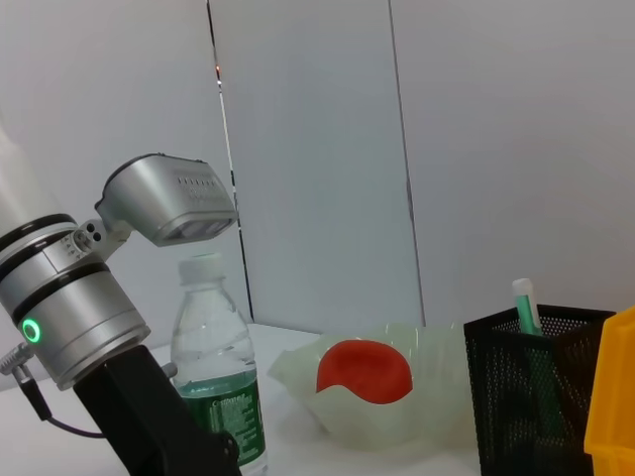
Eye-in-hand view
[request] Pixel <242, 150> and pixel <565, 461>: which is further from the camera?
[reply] Pixel <242, 150>
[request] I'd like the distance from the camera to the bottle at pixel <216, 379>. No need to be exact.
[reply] 426 millimetres
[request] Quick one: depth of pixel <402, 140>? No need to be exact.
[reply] 724 millimetres
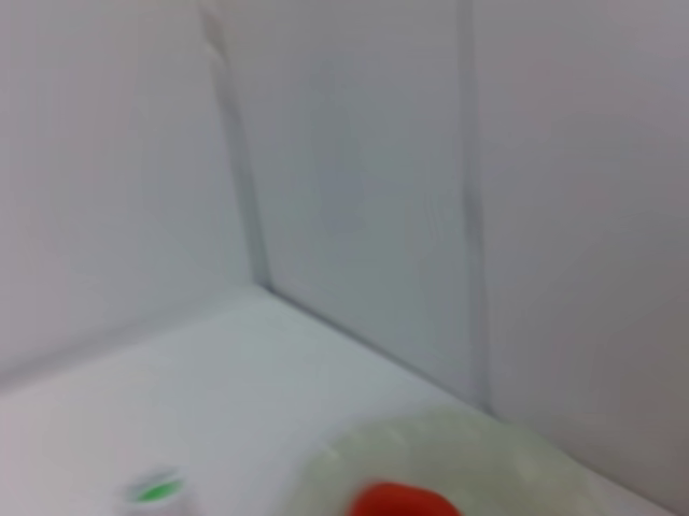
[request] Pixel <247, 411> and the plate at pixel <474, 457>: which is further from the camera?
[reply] Pixel <247, 411>
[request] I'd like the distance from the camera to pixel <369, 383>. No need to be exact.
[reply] 701 millimetres
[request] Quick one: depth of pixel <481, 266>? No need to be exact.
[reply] 570 millimetres
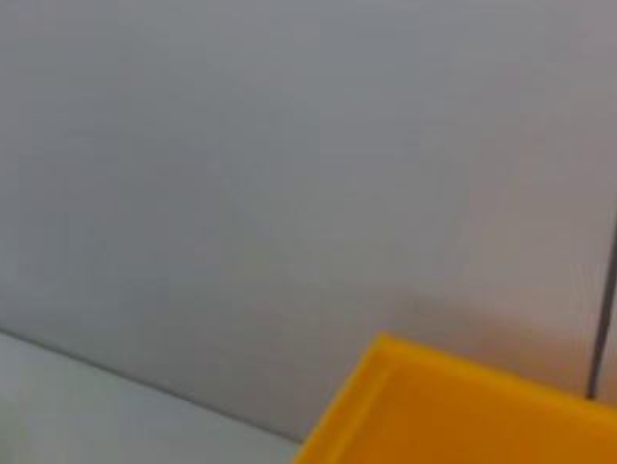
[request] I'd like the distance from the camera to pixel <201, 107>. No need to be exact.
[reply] 371 millimetres
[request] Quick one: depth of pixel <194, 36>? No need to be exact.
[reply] 352 millimetres
